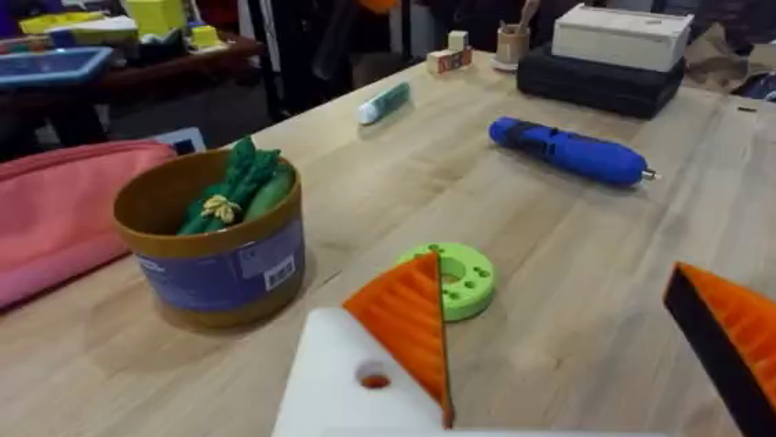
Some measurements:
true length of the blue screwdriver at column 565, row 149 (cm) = 21
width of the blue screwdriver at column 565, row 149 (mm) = 46
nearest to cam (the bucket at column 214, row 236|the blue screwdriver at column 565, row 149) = bucket
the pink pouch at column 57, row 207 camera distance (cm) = 44
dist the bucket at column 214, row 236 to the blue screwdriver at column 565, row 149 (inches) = 16
